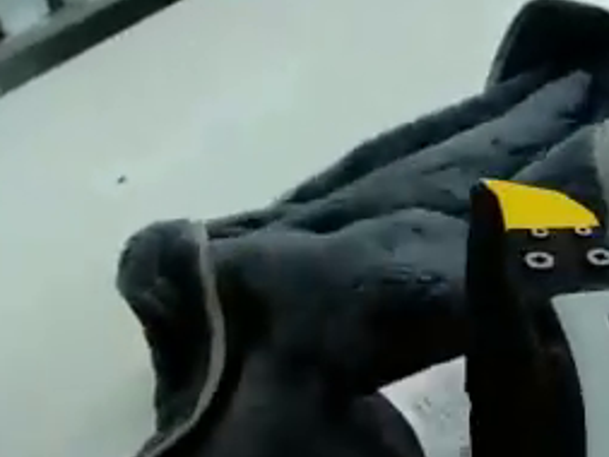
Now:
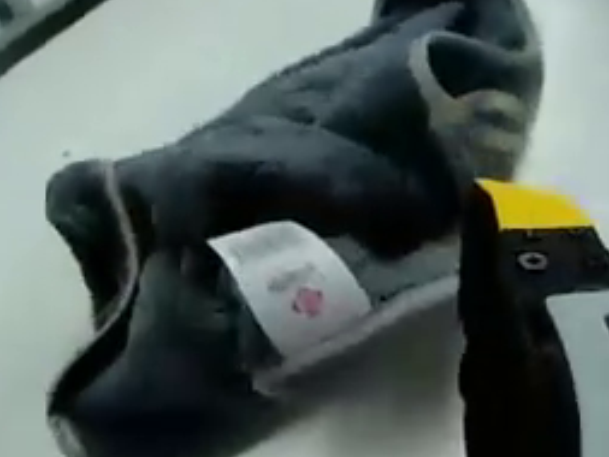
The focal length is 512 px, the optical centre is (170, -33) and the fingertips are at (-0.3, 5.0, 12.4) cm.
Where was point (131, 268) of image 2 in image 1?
[215, 357]
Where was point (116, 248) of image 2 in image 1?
[197, 330]
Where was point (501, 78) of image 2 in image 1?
out of view
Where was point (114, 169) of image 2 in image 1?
[209, 241]
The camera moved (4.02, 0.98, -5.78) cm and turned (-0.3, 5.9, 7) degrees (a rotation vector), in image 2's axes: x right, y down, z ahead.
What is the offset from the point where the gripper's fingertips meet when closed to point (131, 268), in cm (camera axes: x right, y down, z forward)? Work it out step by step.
Match in image 1: (215, 357)
Lens distortion: too large to triangulate
Estimated depth ≈ 22.6 cm
Right of the camera ≈ -2.0 cm
Down from the camera ≈ 15.2 cm
From the fingertips = (right, down, depth) - fingertips = (-2.0, 15.2, 22.6) - (-0.3, 5.0, 12.4) = (-1.7, 10.2, 10.2) cm
Between the fingers? no
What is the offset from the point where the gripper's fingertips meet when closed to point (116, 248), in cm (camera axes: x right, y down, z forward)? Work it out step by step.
Match in image 1: (197, 330)
Lens distortion: too large to triangulate
Estimated depth ≈ 23.9 cm
Right of the camera ≈ -2.8 cm
Down from the camera ≈ 14.8 cm
From the fingertips = (right, down, depth) - fingertips = (-2.8, 14.8, 23.9) - (-0.3, 5.0, 12.4) = (-2.5, 9.8, 11.5) cm
Between the fingers? no
